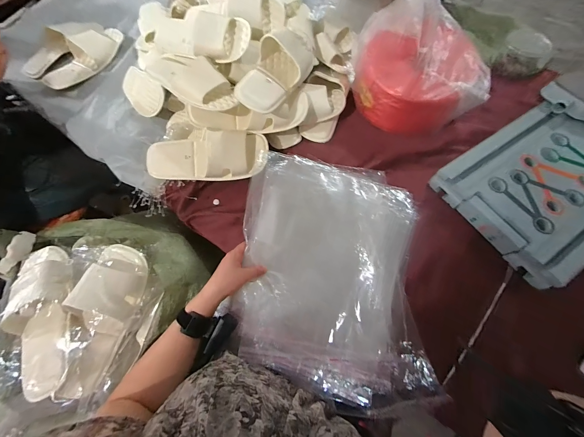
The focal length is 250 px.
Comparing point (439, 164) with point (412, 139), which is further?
point (412, 139)

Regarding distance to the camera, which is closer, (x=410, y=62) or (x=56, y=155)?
(x=410, y=62)

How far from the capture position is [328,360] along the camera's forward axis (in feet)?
1.432

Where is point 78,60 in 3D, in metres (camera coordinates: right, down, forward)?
(-0.670, -0.497, 0.773)

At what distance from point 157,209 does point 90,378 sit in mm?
354

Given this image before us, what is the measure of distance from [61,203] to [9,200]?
123 mm

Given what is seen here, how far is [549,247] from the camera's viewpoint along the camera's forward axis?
1.627ft

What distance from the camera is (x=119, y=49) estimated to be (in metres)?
0.805

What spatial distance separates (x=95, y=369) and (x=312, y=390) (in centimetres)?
40.9

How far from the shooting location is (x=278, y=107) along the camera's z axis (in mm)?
568

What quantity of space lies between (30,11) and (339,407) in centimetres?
161.1

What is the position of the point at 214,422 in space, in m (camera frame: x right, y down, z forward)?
(-0.082, 0.215, 0.259)

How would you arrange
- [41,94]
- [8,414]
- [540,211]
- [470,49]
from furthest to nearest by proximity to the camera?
[41,94] > [470,49] > [540,211] > [8,414]

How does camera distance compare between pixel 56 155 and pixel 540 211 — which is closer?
pixel 540 211

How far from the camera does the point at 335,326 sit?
455mm

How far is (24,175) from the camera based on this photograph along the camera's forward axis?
0.745 metres

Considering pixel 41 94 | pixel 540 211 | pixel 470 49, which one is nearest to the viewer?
pixel 540 211

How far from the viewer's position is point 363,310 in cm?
45.5

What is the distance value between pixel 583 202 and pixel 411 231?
1.208 feet

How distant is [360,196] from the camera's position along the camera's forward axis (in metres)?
0.550

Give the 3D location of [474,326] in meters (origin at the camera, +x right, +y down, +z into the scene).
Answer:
(0.348, 0.207, 0.470)

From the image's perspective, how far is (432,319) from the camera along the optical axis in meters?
0.513

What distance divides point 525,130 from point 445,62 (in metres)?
0.259
